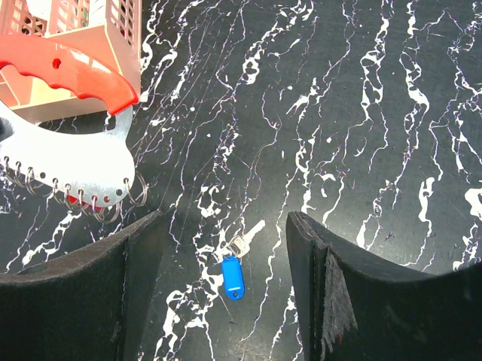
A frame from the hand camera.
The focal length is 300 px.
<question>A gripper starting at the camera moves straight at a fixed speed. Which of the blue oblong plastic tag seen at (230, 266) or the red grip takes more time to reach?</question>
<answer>the blue oblong plastic tag</answer>
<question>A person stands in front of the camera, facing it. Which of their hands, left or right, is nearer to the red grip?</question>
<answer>right</answer>
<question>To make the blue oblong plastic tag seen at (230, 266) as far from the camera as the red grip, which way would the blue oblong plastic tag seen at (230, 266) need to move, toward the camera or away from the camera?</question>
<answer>toward the camera</answer>
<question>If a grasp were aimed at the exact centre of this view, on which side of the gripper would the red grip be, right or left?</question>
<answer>left</answer>
